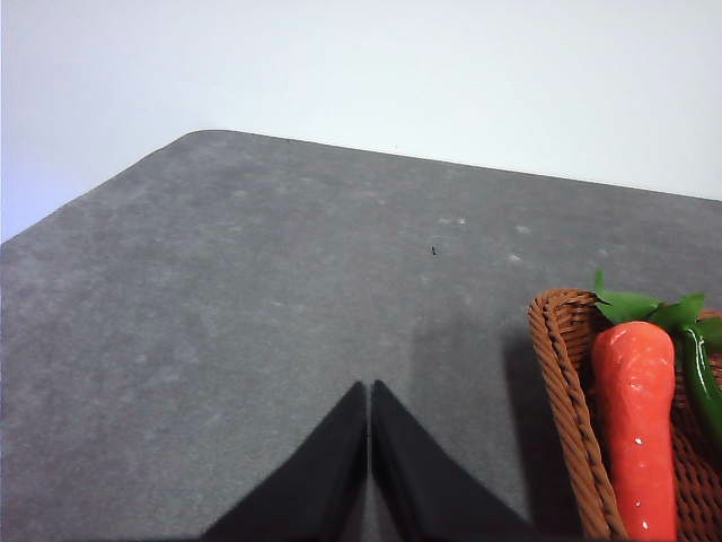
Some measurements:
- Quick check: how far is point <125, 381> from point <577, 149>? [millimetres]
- Roughly 637 millimetres in a straight line.
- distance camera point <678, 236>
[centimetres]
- The depth is 59.6 centimetres.
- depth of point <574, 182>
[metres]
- Roughly 0.730 metres from the viewpoint.
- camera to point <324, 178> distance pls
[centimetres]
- Point <324, 178> sits about 63.1 centimetres away.
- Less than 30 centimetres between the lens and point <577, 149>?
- no
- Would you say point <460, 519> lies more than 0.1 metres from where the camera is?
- no
